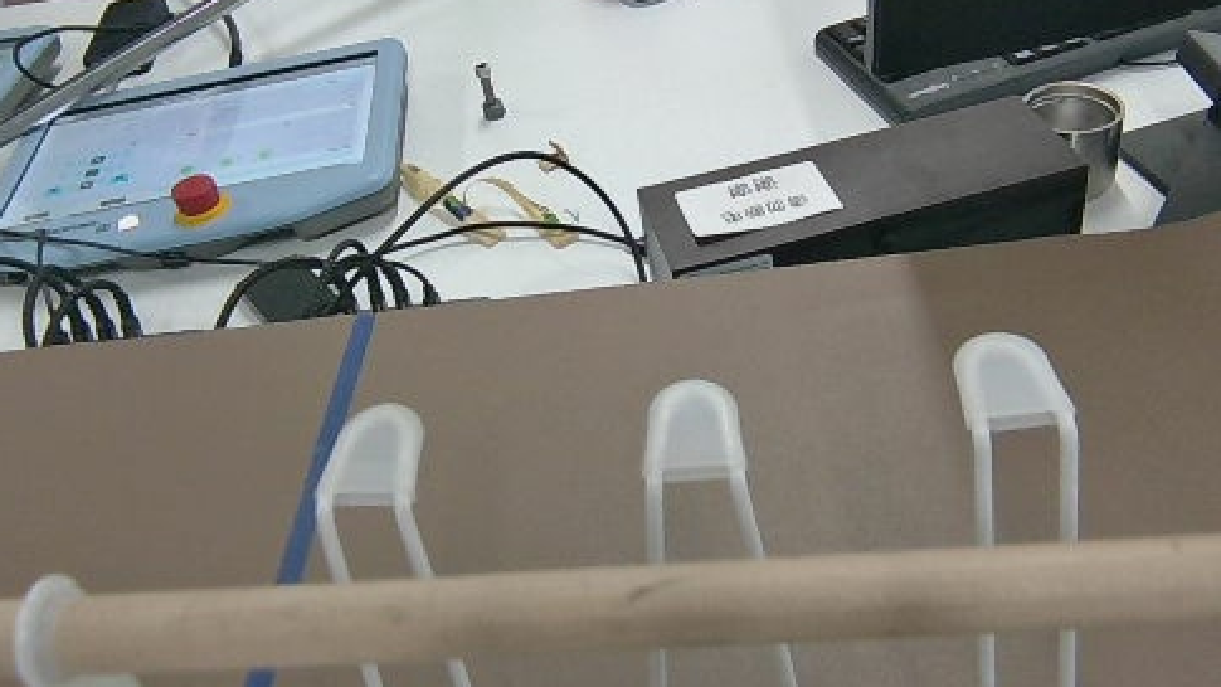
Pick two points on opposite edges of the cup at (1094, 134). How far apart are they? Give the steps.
Physical size ≈ 6.1 cm
Endpoints: (1062, 84), (1115, 167)
Size in pixels = √((1115 - 1062)² + (167 - 84)²) = 98 px
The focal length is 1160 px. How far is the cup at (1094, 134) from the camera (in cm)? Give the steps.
Depth = focal length × physical size / size in pixels = 1160 × 6.1 / 98 = 72.2 cm
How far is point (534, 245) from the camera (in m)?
0.738
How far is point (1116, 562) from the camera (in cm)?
17.9
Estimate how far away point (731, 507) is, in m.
0.421
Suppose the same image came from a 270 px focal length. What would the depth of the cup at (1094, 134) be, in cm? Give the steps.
Depth = focal length × physical size / size in pixels = 270 × 6.1 / 98 = 16.8 cm
